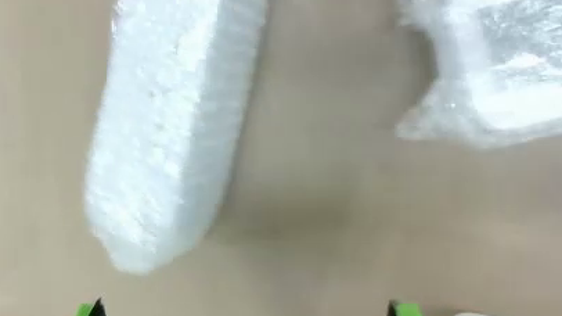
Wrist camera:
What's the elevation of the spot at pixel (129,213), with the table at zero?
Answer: 0.079 m
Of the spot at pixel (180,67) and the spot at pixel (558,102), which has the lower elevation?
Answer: the spot at pixel (558,102)
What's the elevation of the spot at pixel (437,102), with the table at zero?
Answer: 0.043 m
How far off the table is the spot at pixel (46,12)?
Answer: 0.000 m
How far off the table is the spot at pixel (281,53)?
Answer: 0.000 m
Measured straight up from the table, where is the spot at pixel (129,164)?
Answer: 0.079 m
